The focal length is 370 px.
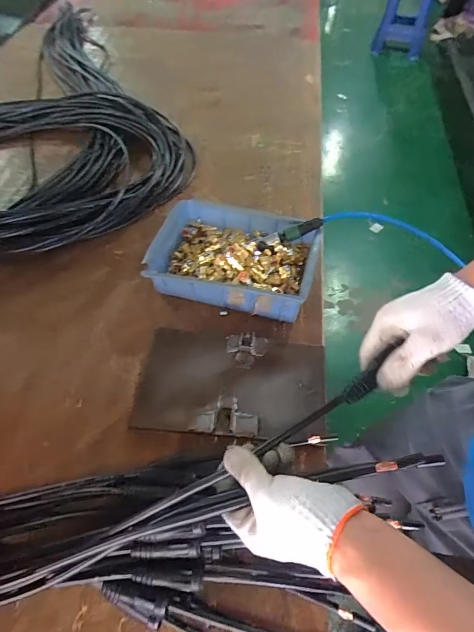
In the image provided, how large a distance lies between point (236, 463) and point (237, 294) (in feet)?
1.105

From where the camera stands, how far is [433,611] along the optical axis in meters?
0.250

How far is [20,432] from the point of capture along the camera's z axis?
0.561m

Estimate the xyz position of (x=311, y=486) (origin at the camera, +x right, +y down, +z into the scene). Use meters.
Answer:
(0.068, 0.157, 0.339)

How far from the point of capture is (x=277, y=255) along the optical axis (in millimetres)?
685

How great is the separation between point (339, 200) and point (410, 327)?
1.949 meters

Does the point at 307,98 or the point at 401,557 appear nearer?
the point at 401,557

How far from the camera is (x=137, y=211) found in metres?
0.842

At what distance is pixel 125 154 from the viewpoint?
0.979 m

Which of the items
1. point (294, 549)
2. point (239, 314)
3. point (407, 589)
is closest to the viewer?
point (407, 589)

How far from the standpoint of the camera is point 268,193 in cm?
90.3

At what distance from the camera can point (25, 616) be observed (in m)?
0.442

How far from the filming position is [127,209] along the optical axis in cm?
83.1

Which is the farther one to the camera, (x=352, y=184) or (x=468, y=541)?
(x=352, y=184)

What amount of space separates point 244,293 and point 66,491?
396 millimetres

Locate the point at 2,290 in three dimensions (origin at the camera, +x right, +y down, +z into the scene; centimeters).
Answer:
(-42.1, -4.6, 66.2)

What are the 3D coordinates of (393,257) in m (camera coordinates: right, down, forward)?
(0.771, -0.291, 1.817)

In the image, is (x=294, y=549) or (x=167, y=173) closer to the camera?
(x=294, y=549)

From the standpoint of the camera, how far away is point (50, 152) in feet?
3.384

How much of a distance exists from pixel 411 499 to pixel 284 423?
0.211 m

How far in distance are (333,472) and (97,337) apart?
0.478 meters

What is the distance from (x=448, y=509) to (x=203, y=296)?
47.6 cm

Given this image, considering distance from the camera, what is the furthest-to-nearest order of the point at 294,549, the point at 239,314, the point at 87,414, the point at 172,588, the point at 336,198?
1. the point at 336,198
2. the point at 239,314
3. the point at 87,414
4. the point at 172,588
5. the point at 294,549
